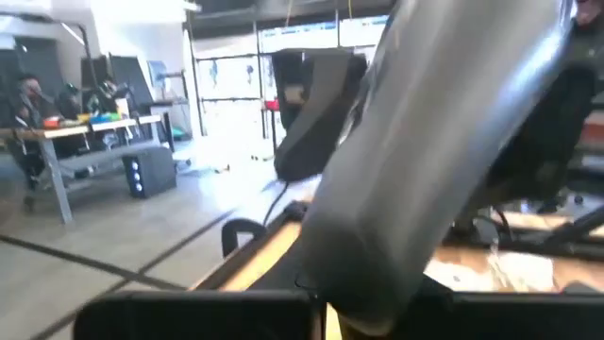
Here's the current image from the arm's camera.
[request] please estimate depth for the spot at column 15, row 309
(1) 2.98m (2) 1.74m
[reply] 2
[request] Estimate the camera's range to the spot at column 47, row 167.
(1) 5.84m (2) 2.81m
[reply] 2
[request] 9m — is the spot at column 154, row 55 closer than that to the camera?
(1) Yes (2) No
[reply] 1
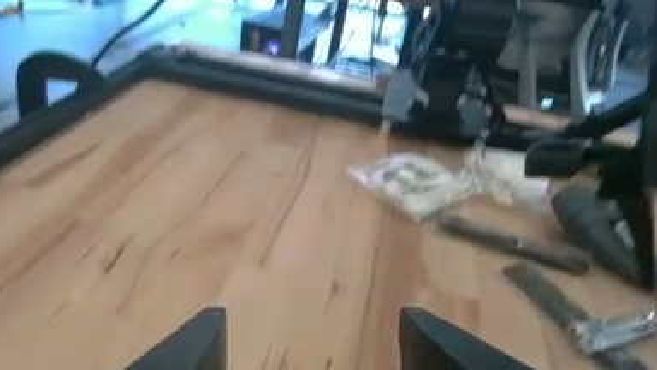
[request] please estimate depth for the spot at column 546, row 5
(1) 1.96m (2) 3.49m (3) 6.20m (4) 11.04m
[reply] 1
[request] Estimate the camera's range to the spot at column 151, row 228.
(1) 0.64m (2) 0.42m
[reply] 2
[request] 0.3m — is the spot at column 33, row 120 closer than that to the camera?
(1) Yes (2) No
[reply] 2
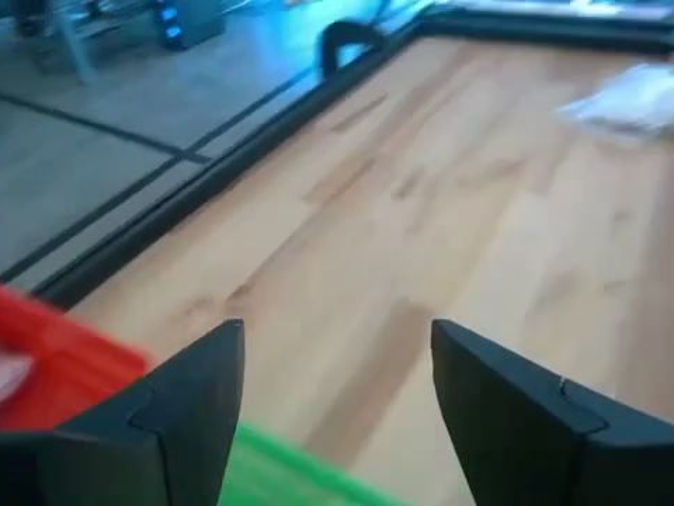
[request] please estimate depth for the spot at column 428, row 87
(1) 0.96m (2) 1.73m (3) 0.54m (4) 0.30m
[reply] 3
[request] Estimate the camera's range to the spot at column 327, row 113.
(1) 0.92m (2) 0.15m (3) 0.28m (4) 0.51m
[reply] 4
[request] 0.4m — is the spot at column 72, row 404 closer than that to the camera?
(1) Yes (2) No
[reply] 1
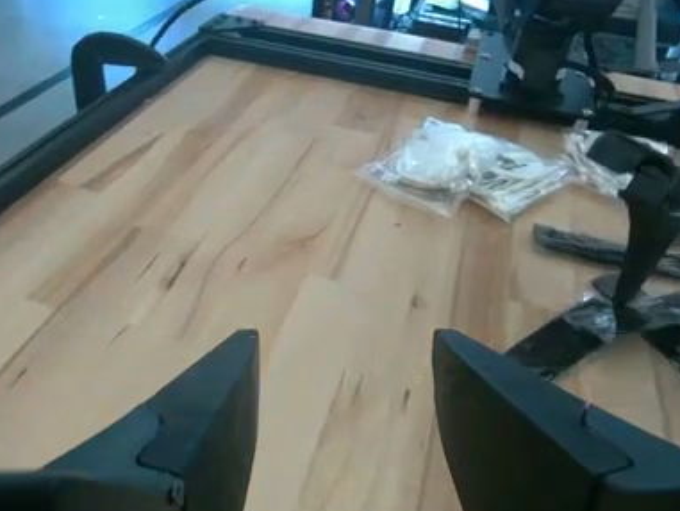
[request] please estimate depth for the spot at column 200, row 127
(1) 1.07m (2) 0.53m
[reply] 2
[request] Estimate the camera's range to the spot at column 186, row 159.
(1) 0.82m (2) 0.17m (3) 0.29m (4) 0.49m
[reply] 4
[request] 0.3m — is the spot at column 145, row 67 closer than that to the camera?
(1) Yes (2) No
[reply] 2
